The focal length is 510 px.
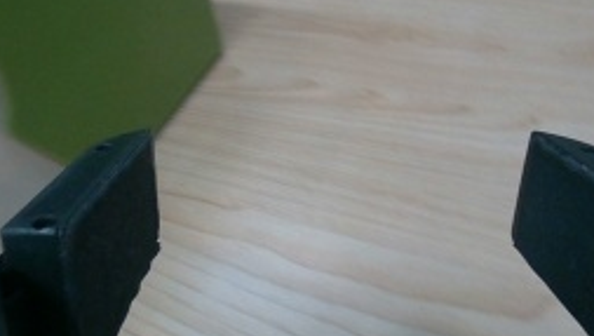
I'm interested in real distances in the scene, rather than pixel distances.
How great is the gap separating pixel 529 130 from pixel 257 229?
0.140 metres

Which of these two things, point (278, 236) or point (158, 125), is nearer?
point (278, 236)

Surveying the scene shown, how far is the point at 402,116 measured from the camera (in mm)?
267

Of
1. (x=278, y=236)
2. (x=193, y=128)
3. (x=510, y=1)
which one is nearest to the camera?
(x=278, y=236)

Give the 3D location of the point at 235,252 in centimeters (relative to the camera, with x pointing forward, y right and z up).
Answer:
(22.2, -2.6, -3.6)

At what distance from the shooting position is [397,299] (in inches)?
7.81

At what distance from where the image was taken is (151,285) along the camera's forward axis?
0.215 meters

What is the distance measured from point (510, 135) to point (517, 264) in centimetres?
7.2

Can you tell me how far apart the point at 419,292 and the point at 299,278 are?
1.85 inches

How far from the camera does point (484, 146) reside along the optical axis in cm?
24.6

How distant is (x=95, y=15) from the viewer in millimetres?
215

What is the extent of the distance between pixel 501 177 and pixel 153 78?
17.7 centimetres

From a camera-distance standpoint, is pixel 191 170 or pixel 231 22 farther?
pixel 231 22

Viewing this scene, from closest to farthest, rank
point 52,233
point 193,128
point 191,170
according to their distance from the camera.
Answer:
1. point 52,233
2. point 191,170
3. point 193,128

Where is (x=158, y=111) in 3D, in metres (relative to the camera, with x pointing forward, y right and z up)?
(0.271, -0.074, 0.030)

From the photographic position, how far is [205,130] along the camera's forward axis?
277mm

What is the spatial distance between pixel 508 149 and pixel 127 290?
0.208 metres

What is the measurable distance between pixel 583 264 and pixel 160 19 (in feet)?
0.748

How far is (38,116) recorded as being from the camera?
0.198 m

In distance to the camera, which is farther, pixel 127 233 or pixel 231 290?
pixel 231 290

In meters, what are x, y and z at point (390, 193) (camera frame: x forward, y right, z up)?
(0.234, 0.042, -0.012)

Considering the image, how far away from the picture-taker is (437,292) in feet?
0.651

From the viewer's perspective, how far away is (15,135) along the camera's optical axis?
19.1 cm
